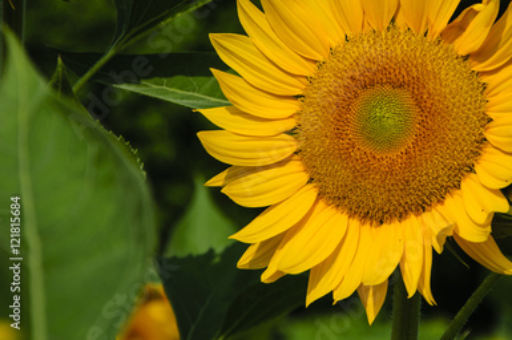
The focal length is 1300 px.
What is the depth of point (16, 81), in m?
0.341
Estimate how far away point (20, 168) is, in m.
0.336
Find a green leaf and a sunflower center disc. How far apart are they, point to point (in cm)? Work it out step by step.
Green leaf: pixel (160, 76), depth ~ 60.3 cm
Sunflower center disc: pixel (391, 124), depth ~ 60.3 cm
Difference across the image ~ 10.9 cm
Depth difference = 60.3 - 60.3 = 0.0 cm
Straight-line distance = sqrt(difference across the image**2 + depth difference**2) = sqrt(10.9**2 + 0.0**2) = 10.9 cm
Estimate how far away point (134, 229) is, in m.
0.335
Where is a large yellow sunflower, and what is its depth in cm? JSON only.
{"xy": [383, 114], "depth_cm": 61.1}
